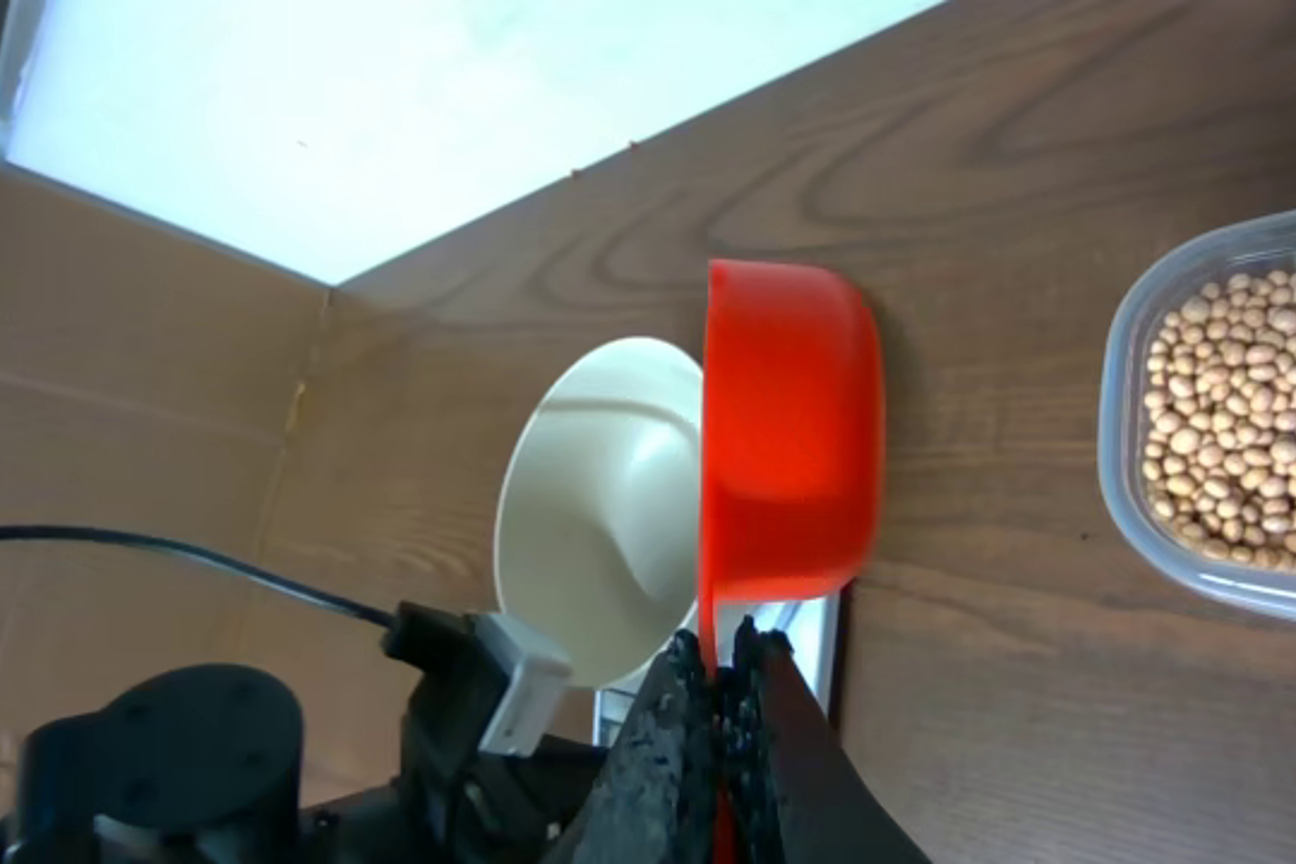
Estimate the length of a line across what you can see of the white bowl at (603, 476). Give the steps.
Real span ~ 16.4 cm
Edges: (591, 685), (603, 346)
Span in the image = sqrt((603 - 591)**2 + (685 - 346)**2) = 339 px
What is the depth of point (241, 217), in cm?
85.5
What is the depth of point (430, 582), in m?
0.660
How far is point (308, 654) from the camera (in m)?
0.789
